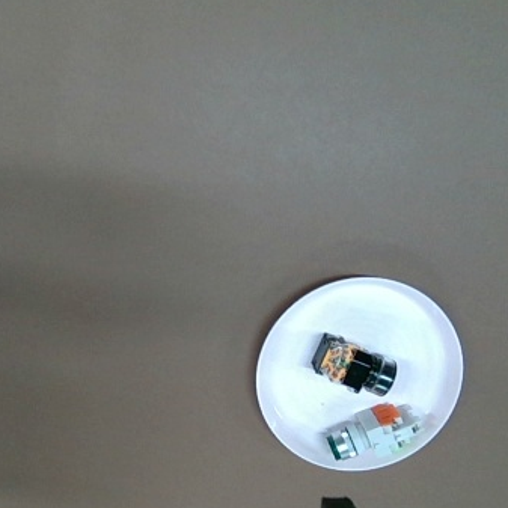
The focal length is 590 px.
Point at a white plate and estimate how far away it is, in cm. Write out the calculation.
Location: (380, 314)
Endpoints: (257, 373), (462, 373)
Apparent size = 462 - 257 = 205 px
Actual size: about 18.4 cm
Depth = focal length * actual size / apparent size = 590 * 18.4 / 205 = 53.0 cm
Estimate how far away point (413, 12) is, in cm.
46.1
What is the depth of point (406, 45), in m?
0.467
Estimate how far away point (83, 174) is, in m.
0.496
